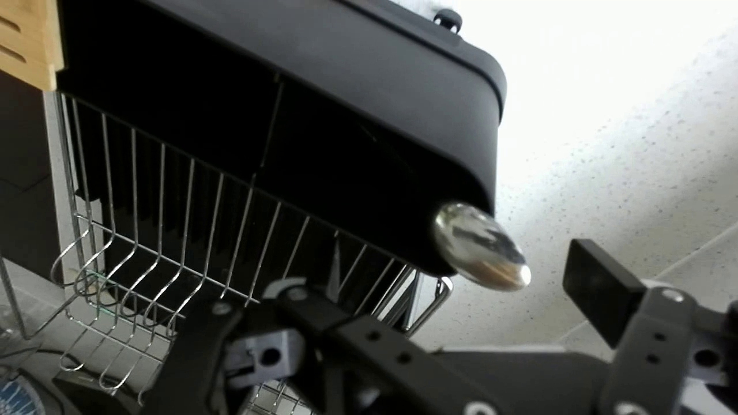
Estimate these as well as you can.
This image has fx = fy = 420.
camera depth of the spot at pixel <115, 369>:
33.7in
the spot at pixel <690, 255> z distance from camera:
14.5in
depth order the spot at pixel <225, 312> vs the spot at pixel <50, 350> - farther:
The spot at pixel <50, 350>
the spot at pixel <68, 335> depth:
32.2in
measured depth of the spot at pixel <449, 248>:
6.7in
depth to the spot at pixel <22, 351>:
35.2in
